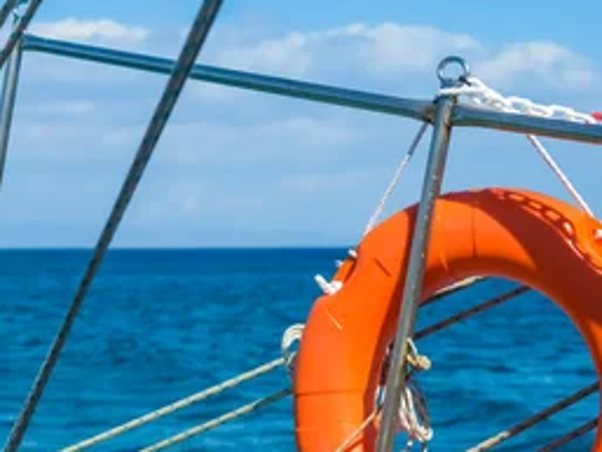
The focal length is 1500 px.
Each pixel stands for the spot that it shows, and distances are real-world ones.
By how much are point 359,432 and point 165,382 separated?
1653cm

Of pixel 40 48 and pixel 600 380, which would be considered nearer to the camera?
pixel 600 380

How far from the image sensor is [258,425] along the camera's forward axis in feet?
44.0

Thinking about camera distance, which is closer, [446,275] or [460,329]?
[446,275]

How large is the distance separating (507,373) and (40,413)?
258 inches

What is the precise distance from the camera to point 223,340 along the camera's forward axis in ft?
85.8

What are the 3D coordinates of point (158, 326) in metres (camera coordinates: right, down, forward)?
(-2.88, 2.03, 30.15)

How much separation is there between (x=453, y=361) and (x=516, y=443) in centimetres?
799

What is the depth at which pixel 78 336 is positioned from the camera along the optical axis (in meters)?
26.5

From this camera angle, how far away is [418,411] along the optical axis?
275 centimetres

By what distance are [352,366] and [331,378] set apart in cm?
4

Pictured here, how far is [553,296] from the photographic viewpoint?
2.50 metres

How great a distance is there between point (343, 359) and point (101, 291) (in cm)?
4721

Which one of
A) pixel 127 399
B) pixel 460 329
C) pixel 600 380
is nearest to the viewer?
pixel 600 380

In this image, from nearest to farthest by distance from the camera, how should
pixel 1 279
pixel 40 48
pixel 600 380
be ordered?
pixel 600 380
pixel 40 48
pixel 1 279

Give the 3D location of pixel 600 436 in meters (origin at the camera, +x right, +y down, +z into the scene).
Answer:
(0.48, 0.34, 2.38)

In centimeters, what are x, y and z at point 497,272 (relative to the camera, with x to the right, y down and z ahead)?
(34, 8, 256)

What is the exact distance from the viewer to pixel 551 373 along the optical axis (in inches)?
761

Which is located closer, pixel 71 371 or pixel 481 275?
pixel 481 275

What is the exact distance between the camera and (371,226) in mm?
2666

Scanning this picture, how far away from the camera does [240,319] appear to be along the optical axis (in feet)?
109

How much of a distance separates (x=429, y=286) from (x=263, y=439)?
10.2 metres

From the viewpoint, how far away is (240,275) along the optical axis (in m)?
72.7
